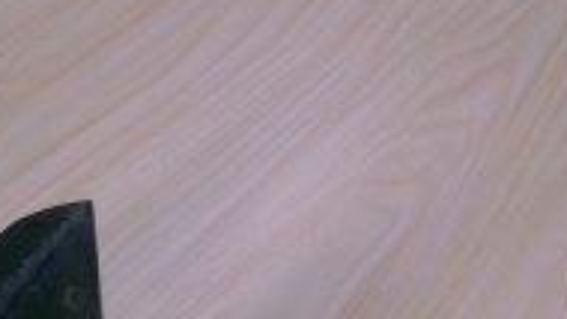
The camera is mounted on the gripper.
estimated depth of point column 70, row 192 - 28.2cm.
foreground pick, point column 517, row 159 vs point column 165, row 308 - Point column 165, row 308.
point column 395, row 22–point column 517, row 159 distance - 10.4cm.
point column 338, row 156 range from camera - 30.6cm.
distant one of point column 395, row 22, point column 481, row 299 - Point column 395, row 22.
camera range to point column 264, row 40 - 34.7cm.
